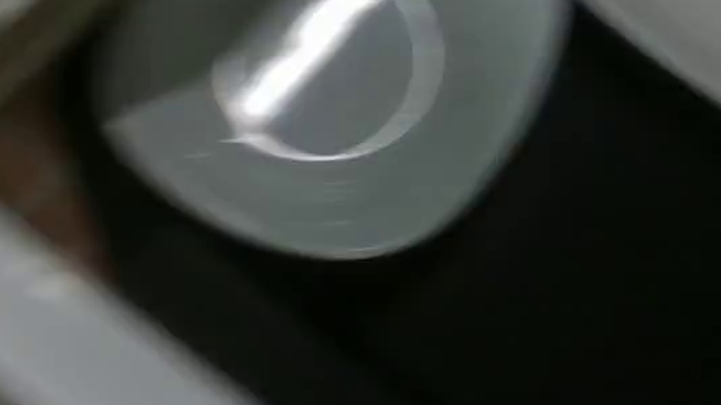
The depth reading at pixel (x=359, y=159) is 38cm.
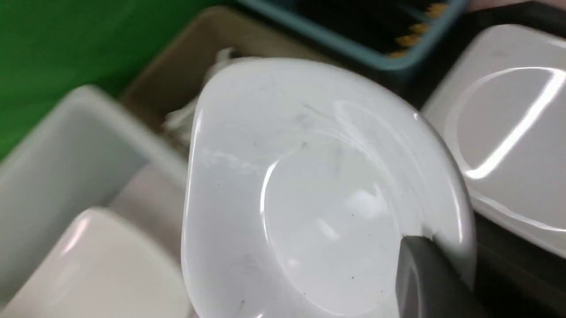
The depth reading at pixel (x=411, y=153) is 12cm.
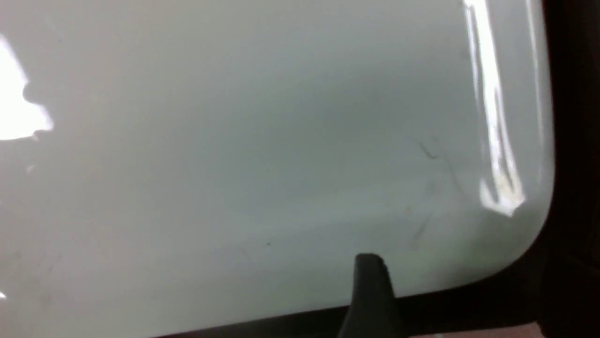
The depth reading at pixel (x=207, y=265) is 17cm.
